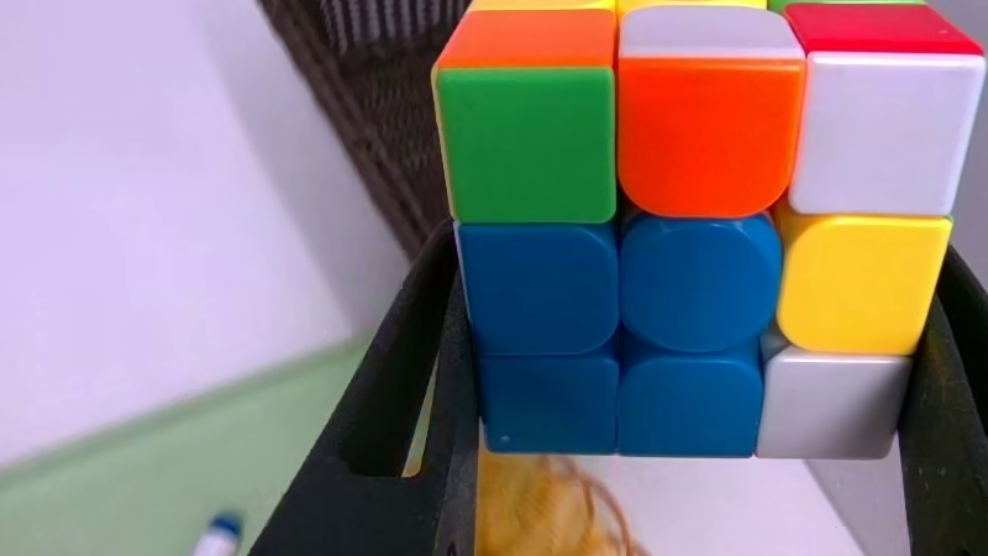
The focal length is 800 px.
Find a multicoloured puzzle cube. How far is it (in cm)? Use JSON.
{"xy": [707, 96], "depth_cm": 8.8}
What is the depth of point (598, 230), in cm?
9.9
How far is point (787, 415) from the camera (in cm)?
11.4
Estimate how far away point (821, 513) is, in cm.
47.7
